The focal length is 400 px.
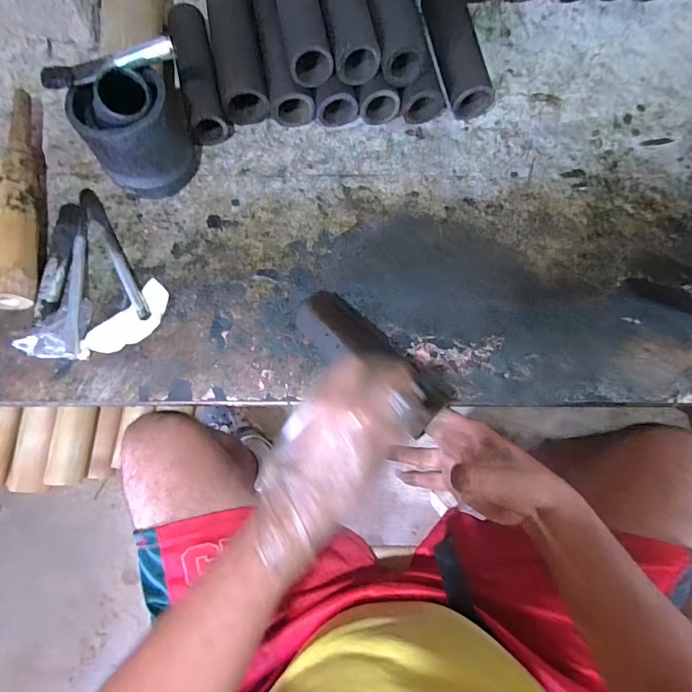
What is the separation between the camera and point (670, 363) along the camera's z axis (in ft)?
1.536

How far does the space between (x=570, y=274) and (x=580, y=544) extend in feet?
1.017

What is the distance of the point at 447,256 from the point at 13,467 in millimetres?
933

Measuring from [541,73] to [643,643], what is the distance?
647mm

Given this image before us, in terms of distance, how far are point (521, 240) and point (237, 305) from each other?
35.3 cm

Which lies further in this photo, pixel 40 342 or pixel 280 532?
pixel 40 342

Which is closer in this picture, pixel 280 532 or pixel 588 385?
pixel 280 532

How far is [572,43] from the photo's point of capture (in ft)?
1.886

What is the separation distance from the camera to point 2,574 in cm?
86.5

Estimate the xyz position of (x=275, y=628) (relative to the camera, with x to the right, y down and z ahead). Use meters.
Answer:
(-0.074, 0.292, 0.408)

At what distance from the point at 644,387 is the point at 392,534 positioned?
0.640m

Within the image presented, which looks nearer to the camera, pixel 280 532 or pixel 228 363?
pixel 280 532

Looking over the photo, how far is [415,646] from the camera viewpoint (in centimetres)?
31.7

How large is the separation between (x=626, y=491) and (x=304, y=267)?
427mm

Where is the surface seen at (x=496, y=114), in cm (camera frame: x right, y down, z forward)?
(19.8, -30.5, 54.8)

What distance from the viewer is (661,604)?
0.296 meters

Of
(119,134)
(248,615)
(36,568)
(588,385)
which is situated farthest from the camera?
(36,568)

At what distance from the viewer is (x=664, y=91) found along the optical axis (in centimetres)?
55.8

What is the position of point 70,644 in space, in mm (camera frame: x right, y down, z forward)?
(-580, 628, 819)

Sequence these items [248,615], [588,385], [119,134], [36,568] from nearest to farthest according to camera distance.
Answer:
[248,615], [119,134], [588,385], [36,568]

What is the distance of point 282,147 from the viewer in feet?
1.736

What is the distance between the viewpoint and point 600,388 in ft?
1.521

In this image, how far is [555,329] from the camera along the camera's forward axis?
1.575 ft
